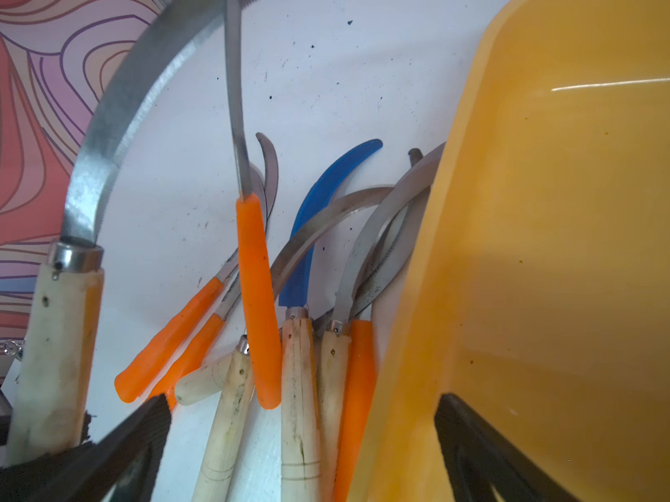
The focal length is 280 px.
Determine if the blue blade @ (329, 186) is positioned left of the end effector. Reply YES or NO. NO
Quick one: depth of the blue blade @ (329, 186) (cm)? It's roughly 25.6 centimeters from the lens.
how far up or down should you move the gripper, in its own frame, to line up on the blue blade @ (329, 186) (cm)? You'd move 2.3 centimeters up.
